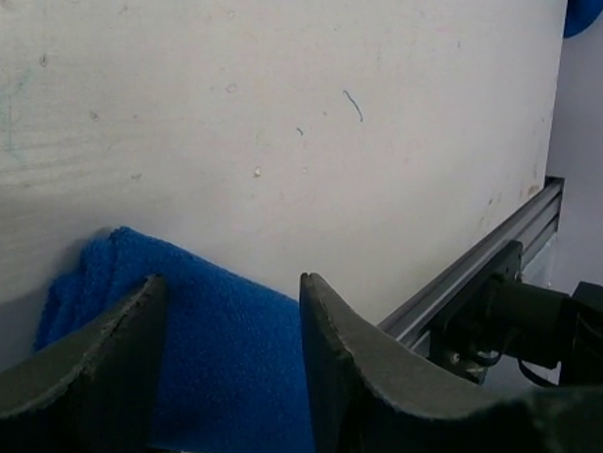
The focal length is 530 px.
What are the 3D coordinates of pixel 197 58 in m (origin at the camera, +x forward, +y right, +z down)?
(0.169, -0.034, -0.055)

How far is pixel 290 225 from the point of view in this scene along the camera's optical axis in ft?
0.760

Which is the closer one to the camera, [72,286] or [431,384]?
[431,384]

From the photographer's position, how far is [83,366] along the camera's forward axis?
8.3 centimetres

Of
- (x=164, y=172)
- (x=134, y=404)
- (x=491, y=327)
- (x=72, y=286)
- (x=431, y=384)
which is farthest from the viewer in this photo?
(x=491, y=327)

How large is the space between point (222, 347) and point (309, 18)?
0.136 m

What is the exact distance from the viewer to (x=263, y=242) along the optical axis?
0.715 ft

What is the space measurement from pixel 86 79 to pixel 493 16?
0.344m

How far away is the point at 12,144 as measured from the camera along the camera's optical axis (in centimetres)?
12.6

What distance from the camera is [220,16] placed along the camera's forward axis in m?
0.174

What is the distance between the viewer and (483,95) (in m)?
0.403

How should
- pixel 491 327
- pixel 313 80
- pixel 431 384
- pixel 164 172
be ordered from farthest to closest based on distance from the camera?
pixel 491 327, pixel 313 80, pixel 164 172, pixel 431 384

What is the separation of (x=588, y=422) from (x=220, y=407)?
5.24 inches

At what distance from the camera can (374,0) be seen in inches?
9.92

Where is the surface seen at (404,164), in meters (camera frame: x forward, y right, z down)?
(0.315, 0.060, -0.037)

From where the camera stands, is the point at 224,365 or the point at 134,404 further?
the point at 224,365

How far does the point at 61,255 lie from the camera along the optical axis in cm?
14.4

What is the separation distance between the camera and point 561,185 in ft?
2.253

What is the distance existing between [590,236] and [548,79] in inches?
9.26

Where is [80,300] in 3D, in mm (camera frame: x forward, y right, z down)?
(142, -61, 20)

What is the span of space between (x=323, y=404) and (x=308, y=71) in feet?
0.508

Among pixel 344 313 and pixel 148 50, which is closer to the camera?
pixel 344 313

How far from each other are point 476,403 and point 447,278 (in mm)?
355
